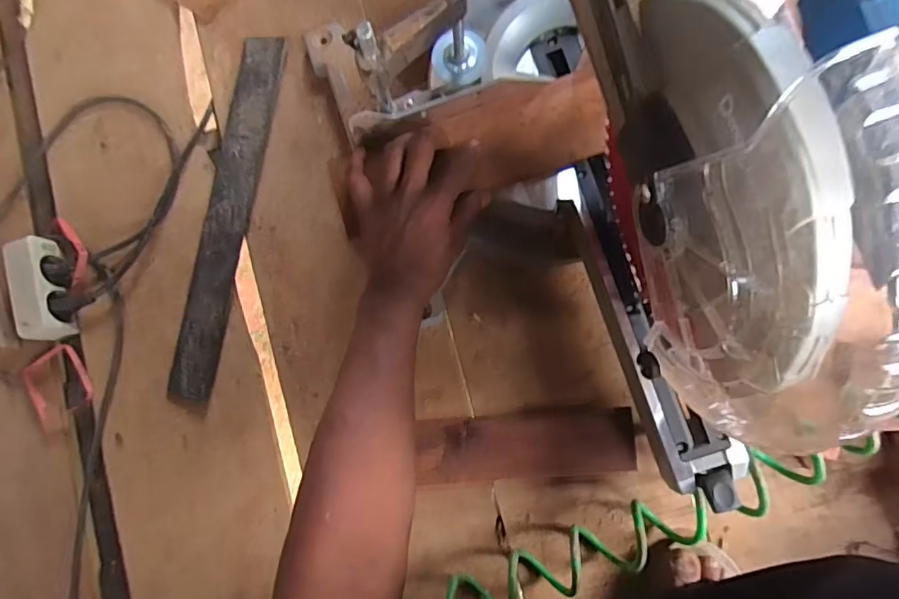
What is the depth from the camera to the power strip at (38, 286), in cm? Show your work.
Opposite edges: (28, 235), (49, 342)
True size parallel to the image plane ≈ 11.7 cm
Apparent size = √((49 - 28)² + (342 - 235)²) = 109 px
Focal length ≈ 530 px
Depth = focal length × true size / apparent size = 530 × 11.7 / 109 = 56.9 cm
